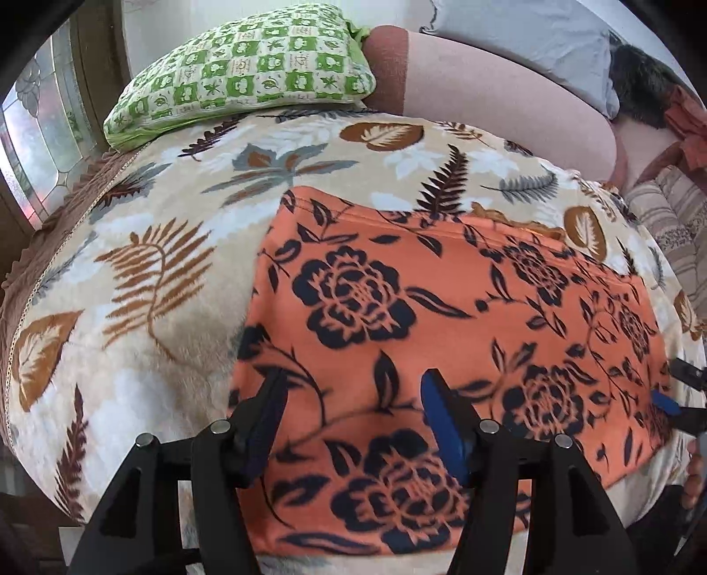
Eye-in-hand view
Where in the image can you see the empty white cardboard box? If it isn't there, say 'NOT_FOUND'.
NOT_FOUND
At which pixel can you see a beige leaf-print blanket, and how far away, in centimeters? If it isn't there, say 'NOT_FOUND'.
(146, 266), 20 cm
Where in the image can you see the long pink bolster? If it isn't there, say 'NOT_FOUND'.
(499, 102)
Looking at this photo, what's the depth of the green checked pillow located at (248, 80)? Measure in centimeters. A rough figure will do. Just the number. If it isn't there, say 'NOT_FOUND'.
30
